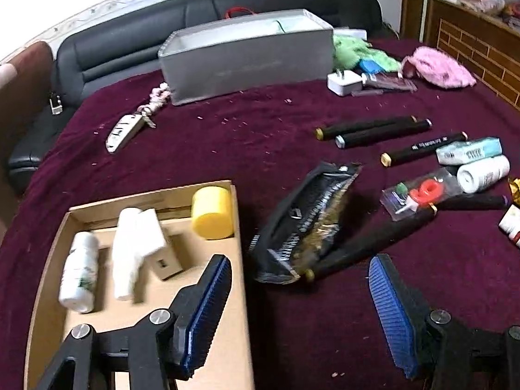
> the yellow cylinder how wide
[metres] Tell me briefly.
Just about 0.038 m.
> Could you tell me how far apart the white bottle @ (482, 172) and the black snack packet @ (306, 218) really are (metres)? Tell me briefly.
Around 0.204 m, point to point.
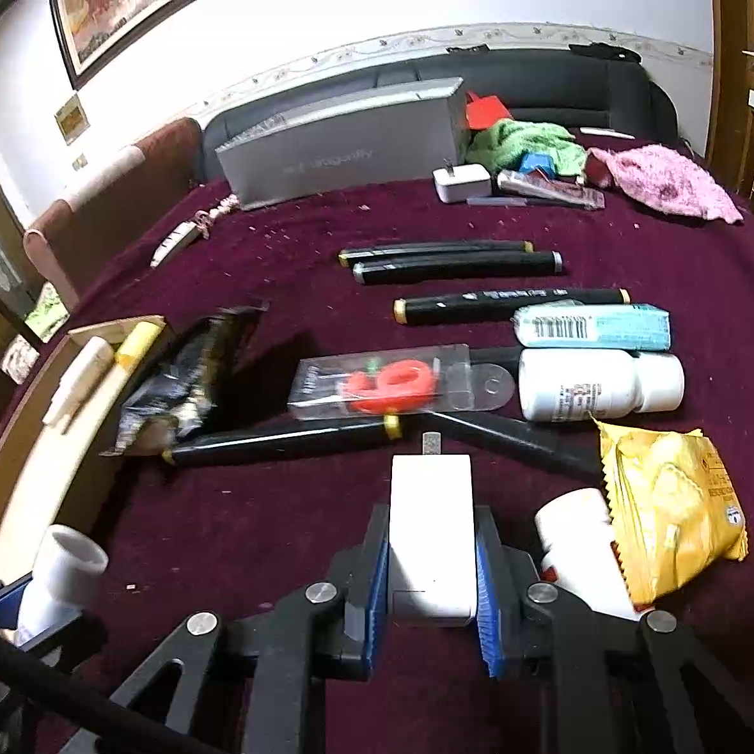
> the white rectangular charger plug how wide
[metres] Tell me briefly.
Just about 0.023 m.
